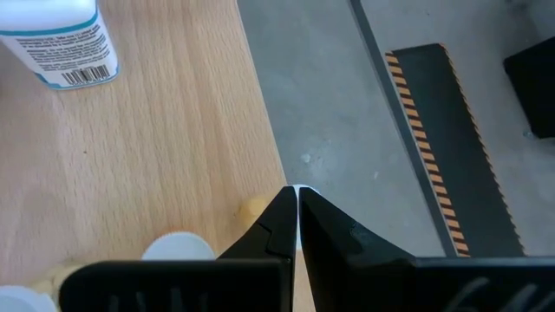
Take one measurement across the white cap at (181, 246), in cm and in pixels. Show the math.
Real span ≈ 2.0 cm
Edge pixels: (149, 246), (209, 246)
Span in pixels = 209 − 149 = 60 px
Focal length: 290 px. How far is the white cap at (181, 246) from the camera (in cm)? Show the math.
Distance = focal length × real span / span in pixels = 290 × 2.0 / 60 = 9.7 cm
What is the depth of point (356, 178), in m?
1.325
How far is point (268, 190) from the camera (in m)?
0.176
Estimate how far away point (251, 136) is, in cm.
17.9
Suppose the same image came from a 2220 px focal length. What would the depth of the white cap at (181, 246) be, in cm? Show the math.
Distance = focal length × real span / span in pixels = 2220 × 2.0 / 60 = 74.0 cm
